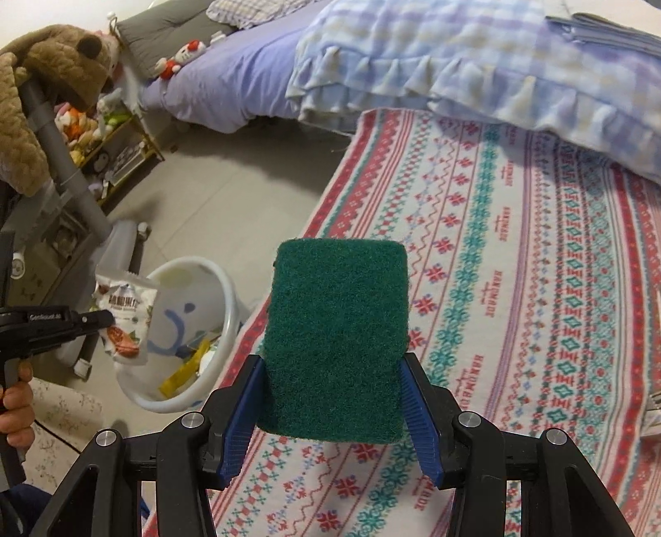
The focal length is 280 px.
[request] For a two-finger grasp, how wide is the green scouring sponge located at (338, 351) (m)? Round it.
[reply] 0.06 meters
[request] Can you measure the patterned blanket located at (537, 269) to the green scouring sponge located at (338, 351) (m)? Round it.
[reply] 0.20 meters
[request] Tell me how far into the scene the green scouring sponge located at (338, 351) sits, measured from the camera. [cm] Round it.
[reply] 11 centimeters
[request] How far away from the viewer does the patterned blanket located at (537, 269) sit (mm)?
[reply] 189 millimeters
